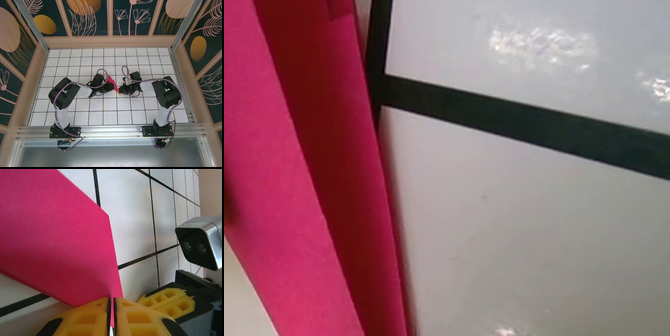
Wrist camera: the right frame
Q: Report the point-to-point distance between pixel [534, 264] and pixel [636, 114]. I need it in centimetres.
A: About 1.9 centimeters.
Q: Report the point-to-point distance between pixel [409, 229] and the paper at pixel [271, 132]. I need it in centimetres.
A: About 2.2 centimeters.
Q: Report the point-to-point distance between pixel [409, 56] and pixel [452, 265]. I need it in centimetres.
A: About 2.6 centimeters.
